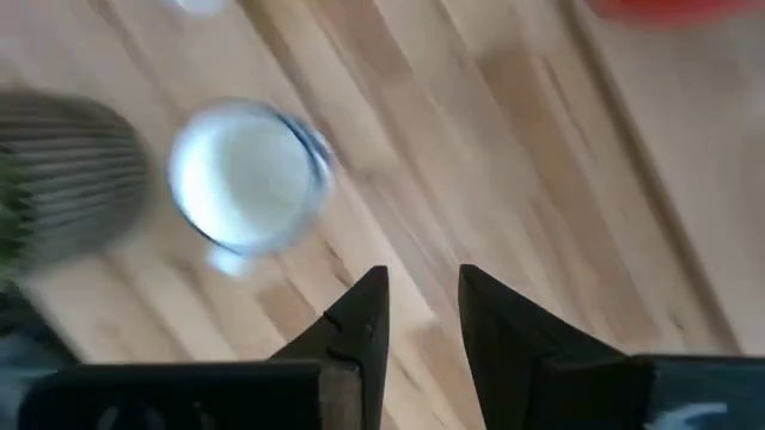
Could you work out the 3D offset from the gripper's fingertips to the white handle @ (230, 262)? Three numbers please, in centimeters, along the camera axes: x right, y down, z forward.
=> -15.3, 2.2, 23.6
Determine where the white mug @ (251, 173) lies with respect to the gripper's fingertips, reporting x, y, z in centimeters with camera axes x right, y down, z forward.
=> -8.8, -4.3, 11.0
